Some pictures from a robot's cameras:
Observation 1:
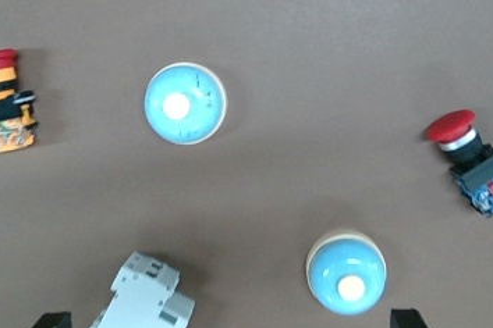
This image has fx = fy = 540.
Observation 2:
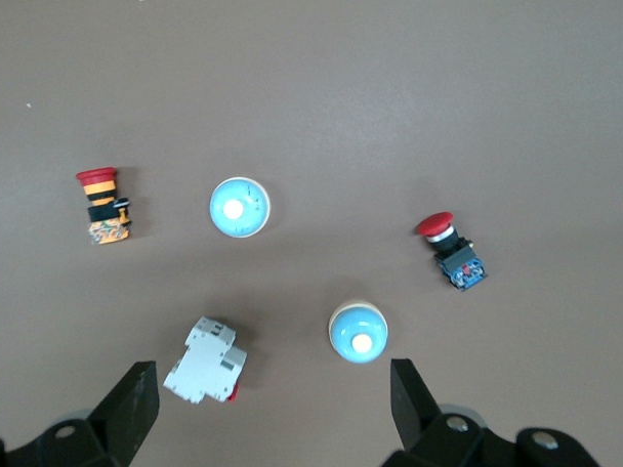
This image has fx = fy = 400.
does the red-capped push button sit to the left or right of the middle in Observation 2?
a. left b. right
b. right
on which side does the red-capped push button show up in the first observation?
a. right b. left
a. right
